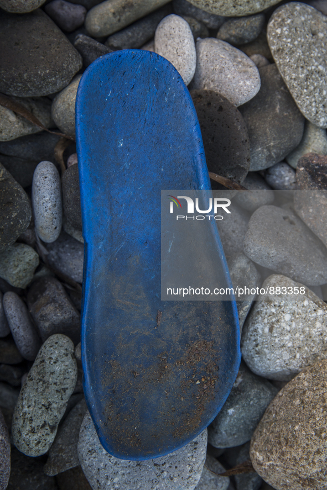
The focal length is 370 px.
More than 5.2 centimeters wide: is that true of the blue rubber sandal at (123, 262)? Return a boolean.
True
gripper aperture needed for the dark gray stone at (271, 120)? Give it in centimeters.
4.2 centimeters.
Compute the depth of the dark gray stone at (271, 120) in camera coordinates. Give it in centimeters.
26.7 centimeters.
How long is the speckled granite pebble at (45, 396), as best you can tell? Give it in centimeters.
7.9 centimeters.
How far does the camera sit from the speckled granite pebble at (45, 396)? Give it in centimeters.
23.5 centimeters.
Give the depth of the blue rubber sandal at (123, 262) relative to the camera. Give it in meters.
0.249 meters.
